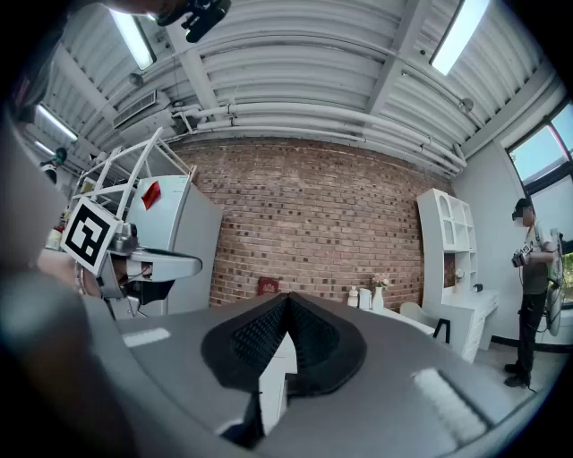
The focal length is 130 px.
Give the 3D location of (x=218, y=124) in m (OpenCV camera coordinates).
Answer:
(-0.822, -1.191, 1.258)

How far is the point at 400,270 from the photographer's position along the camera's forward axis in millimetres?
1088

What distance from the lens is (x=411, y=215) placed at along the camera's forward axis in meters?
1.229

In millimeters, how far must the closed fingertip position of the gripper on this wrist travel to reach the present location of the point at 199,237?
976

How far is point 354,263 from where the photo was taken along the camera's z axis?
1.125 meters

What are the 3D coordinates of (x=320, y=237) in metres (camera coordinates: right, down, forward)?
(0.276, 0.100, 1.188)

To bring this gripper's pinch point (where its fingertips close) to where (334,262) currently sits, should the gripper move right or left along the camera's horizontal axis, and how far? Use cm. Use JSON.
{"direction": "right", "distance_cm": 40.3}

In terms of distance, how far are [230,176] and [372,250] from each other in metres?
1.636

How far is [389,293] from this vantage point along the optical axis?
3.404 ft

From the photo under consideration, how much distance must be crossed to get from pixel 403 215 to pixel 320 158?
1.117 metres

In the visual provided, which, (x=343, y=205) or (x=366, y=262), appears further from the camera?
(x=343, y=205)

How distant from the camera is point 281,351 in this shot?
415 millimetres

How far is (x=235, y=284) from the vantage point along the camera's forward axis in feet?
3.568

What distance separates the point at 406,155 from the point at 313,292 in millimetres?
2026

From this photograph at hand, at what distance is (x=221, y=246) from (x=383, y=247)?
154.6cm

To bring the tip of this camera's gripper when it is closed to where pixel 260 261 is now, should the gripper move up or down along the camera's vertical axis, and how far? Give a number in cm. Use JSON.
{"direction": "down", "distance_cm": 25.5}

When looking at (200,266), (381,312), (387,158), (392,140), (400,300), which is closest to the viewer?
(200,266)

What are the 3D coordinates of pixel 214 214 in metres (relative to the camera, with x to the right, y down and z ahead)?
(-0.614, -0.099, 1.027)

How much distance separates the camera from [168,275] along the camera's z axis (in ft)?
0.408

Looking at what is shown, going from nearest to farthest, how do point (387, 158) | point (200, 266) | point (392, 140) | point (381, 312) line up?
point (200, 266) → point (381, 312) → point (392, 140) → point (387, 158)

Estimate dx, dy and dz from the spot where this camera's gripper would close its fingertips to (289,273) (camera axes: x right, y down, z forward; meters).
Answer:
(0.011, 0.347, 1.007)

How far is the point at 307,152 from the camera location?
1431 mm

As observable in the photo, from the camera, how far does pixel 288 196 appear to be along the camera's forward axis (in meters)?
1.289

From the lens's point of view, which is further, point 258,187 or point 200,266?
point 258,187

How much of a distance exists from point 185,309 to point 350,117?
214.7 cm

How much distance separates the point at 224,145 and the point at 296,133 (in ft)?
3.069

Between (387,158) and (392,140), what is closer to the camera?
(392,140)
